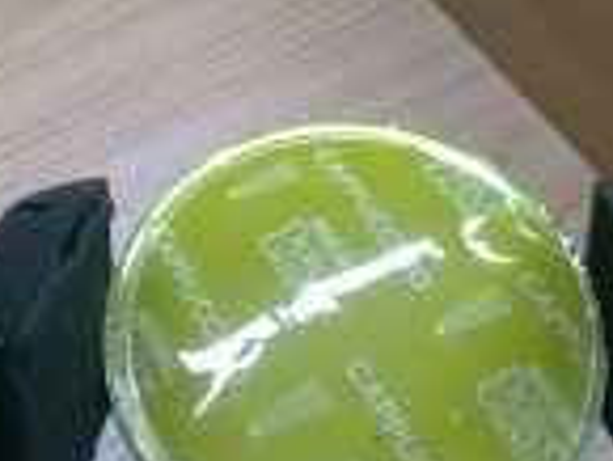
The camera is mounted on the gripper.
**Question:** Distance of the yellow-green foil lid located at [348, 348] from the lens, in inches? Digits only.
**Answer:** 3.3

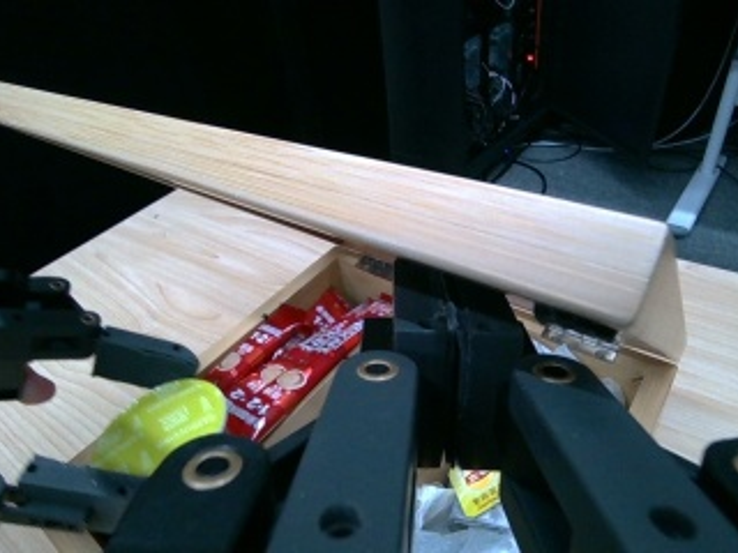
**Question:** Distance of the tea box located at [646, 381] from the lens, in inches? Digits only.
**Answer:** 9.2

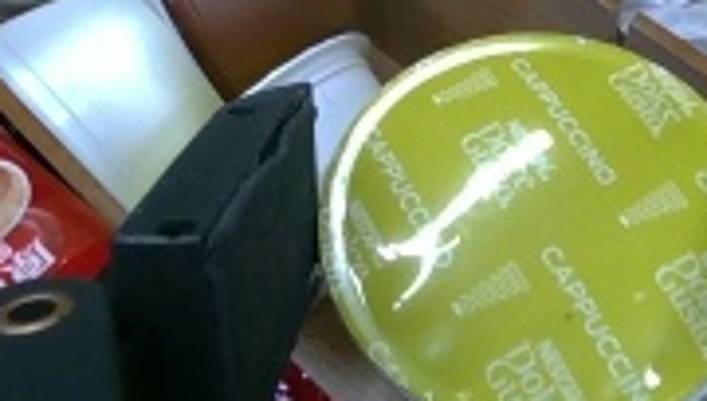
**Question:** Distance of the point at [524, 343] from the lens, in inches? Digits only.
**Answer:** 3.3

